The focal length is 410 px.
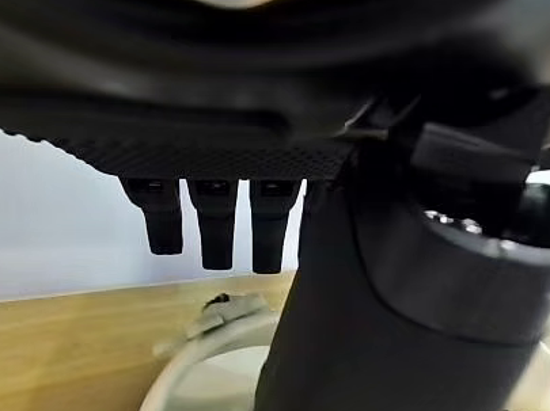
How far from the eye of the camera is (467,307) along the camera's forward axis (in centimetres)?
5.6

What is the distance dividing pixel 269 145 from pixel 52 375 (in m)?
0.19

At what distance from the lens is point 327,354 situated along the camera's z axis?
0.211 feet

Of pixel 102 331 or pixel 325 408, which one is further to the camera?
pixel 102 331

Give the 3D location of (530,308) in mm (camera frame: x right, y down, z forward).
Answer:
(35, 14, 57)

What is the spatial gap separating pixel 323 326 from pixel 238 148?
0.105 ft

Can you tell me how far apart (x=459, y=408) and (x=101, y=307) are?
0.624 feet

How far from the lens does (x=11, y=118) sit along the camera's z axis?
60 millimetres

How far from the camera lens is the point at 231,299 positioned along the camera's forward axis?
0.20 meters

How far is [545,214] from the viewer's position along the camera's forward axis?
6.2 centimetres

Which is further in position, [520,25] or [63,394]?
[63,394]

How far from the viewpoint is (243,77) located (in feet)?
0.18

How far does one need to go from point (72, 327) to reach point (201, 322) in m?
0.07

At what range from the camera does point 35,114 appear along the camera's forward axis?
60 millimetres

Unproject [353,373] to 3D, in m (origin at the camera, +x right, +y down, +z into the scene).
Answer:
(0.012, 0.027, 0.064)

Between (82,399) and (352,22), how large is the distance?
225 millimetres

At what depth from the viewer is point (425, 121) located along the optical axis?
0.06m

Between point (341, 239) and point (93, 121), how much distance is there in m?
0.04

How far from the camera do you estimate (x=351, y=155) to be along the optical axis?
6.6 cm

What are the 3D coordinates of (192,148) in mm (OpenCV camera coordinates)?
(-14, -10, 72)
